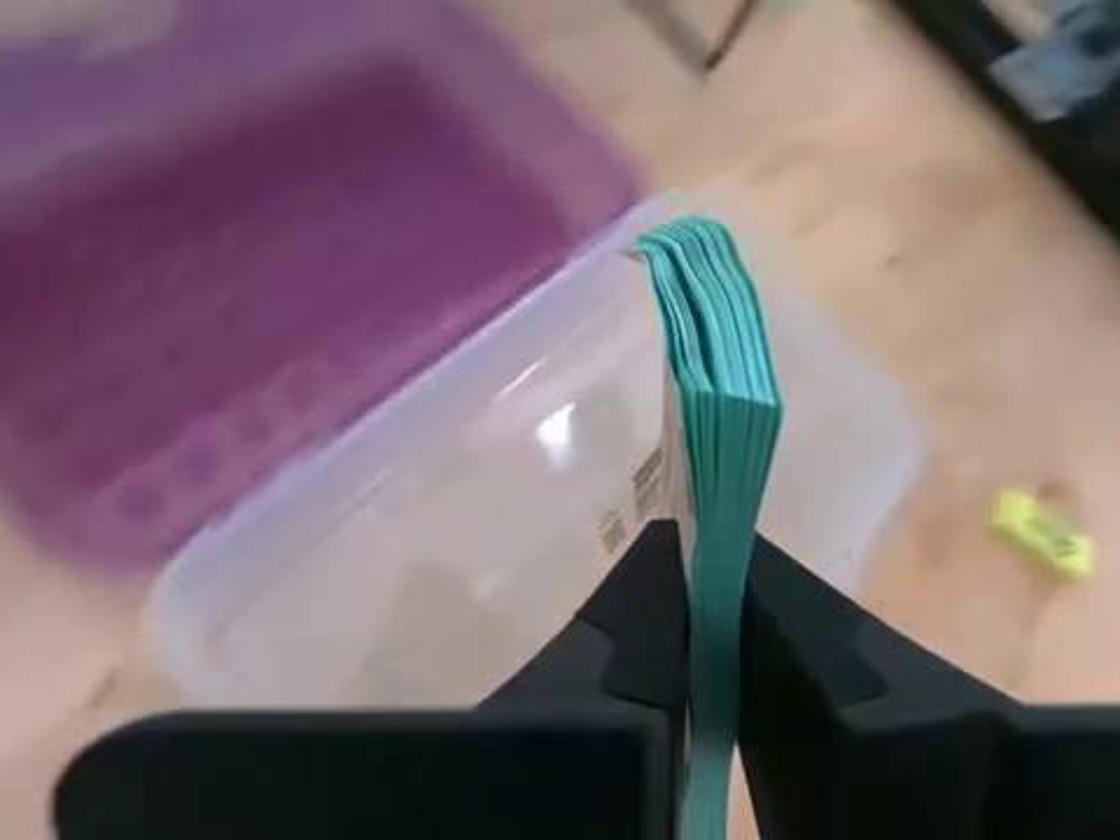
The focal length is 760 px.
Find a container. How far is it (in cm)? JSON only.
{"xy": [390, 575], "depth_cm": 20.8}
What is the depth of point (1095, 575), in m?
0.332
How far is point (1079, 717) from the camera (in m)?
0.036
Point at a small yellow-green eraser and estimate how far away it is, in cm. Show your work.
Location: (1025, 521)
Edges: (997, 499), (1093, 569)
Size in the image = √((1093 − 997)² + (569 − 499)²) = 119 px
True size ≈ 5.2 cm
Distance from the camera = focal length × true size / size in the image = 760 × 5.2 / 119 = 33.2 cm
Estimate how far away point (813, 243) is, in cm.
35.2
